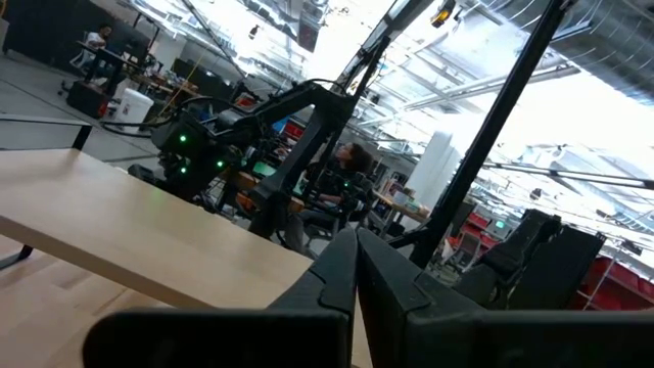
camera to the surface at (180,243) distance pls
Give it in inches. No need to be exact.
That's 11 inches.
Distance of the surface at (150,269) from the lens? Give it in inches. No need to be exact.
About 9 inches.
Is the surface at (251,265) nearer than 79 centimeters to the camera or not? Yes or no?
yes
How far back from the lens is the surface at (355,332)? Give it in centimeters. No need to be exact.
About 30 centimeters from the camera.
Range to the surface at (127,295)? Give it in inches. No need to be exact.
Around 16 inches.
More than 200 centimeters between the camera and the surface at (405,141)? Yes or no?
yes
